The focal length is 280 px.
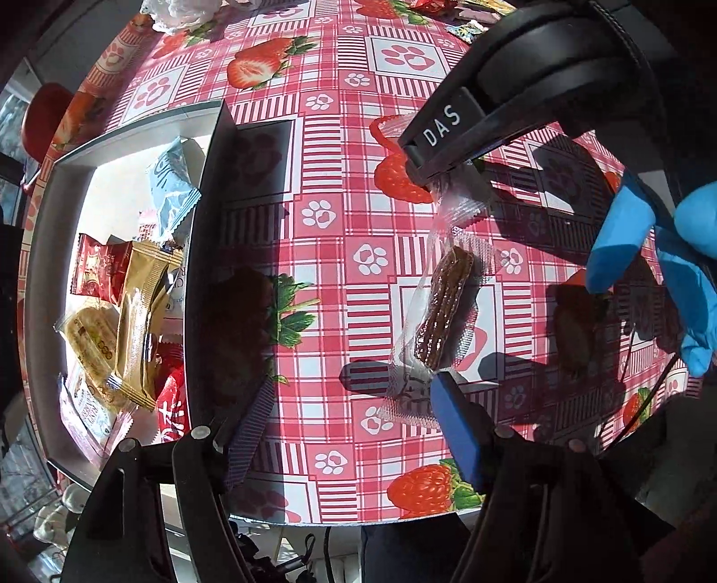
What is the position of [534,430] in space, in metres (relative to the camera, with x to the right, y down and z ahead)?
(0.153, 0.105, 0.177)

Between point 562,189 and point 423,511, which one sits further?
point 562,189

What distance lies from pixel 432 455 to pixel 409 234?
0.158m

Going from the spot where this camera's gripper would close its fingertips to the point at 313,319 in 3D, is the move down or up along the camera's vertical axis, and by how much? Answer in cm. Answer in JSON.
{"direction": "up", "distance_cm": 2.6}

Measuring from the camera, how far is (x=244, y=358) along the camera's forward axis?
171 mm

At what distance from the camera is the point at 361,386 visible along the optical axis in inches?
6.84

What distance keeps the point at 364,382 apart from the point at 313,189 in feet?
0.444

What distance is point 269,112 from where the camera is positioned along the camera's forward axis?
18.2 centimetres

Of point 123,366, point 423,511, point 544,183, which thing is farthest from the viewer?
point 544,183

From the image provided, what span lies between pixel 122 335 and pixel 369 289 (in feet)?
0.600

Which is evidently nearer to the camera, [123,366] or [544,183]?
[123,366]

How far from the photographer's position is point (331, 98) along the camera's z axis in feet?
0.606

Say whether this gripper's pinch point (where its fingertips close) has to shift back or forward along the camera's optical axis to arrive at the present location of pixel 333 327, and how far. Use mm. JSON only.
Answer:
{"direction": "forward", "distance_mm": 45}

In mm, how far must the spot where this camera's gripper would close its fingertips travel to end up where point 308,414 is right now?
62

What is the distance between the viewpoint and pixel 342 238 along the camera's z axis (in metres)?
0.179

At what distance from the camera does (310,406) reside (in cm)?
17.1

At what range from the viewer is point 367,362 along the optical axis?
0.175 m

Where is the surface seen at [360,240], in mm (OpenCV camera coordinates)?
(5, -43, 179)

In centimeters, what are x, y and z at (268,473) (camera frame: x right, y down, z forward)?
(-6.1, 12.2, 16.7)

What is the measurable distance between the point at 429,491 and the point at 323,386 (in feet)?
0.394

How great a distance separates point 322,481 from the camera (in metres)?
0.168

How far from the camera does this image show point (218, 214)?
0.175 meters

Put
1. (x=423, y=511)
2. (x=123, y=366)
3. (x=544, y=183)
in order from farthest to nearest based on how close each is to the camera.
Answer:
(x=544, y=183) → (x=423, y=511) → (x=123, y=366)

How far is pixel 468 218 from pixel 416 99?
12.1 centimetres

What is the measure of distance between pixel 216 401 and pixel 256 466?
0.182 ft

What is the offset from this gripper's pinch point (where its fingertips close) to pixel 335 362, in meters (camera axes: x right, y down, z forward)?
(-0.011, 0.002, 0.044)
